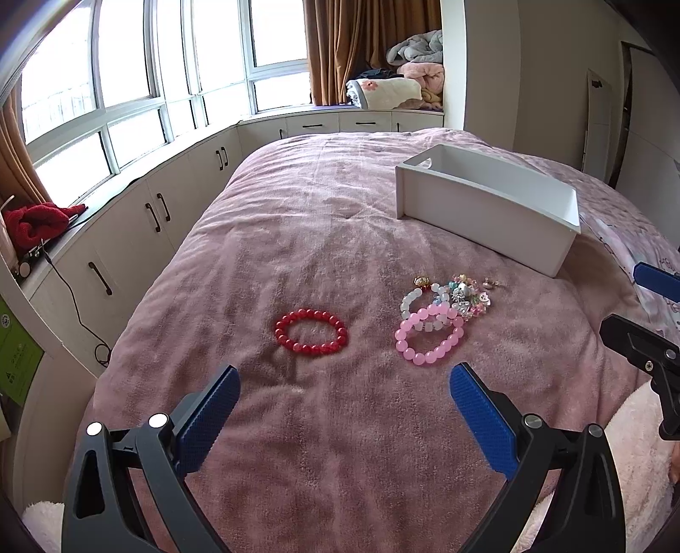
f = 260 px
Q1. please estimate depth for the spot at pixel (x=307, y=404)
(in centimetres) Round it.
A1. In camera coordinates, the spot at pixel (x=307, y=404) has a depth of 22 cm.

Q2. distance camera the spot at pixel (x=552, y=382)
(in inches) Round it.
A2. From the viewpoint of this photo, the spot at pixel (x=552, y=382) is 8 in away.

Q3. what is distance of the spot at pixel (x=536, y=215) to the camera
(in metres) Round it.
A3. In this image, the depth of the spot at pixel (x=536, y=215) is roughly 0.26 m.

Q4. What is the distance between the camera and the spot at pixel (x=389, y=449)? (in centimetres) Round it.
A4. Along the camera's viewing axis, the spot at pixel (x=389, y=449) is 19 cm out.

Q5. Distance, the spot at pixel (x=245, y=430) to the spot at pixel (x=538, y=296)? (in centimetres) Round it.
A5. Going straight from the spot at pixel (x=245, y=430) to the spot at pixel (x=538, y=296) covers 38 cm.

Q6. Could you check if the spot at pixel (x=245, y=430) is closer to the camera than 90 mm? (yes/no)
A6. No.

